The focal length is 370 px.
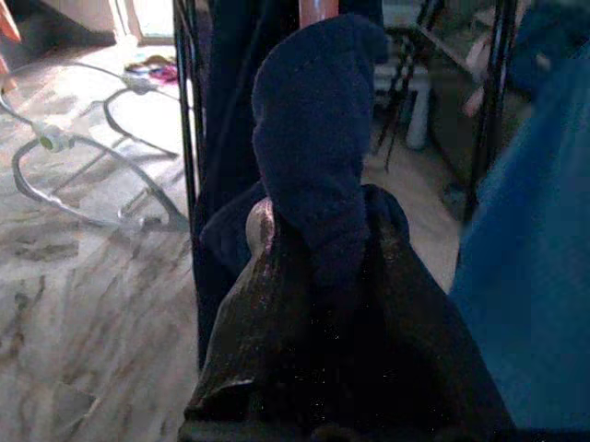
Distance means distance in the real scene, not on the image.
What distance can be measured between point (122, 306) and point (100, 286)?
90 millimetres

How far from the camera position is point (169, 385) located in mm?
760

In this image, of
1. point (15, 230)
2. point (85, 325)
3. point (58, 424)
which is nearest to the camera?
point (58, 424)

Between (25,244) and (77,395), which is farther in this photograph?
(25,244)

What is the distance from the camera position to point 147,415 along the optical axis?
0.713 meters

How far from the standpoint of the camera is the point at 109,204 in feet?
3.845

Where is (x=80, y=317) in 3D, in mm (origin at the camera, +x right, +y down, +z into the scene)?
(-502, 236, 868)

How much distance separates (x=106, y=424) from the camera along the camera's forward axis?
701mm

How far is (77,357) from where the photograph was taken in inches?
31.37

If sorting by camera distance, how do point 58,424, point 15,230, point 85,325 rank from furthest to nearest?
point 15,230 → point 85,325 → point 58,424

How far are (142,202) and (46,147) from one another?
30.2cm

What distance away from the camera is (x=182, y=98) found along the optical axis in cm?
63.2

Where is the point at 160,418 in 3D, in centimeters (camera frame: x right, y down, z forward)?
(-25.8, 38.8, 71.1)

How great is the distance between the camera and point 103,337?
0.833 m

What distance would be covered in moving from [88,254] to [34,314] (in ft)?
0.642

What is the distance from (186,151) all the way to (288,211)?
641 millimetres

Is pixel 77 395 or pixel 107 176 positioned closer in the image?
pixel 77 395

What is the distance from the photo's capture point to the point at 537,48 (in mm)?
862

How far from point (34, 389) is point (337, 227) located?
0.925 m

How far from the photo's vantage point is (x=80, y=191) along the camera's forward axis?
4.012ft

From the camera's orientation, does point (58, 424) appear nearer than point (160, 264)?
Yes

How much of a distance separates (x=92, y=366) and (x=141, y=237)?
38.6 cm

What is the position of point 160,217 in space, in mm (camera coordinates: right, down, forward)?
(-393, 4, 1089)
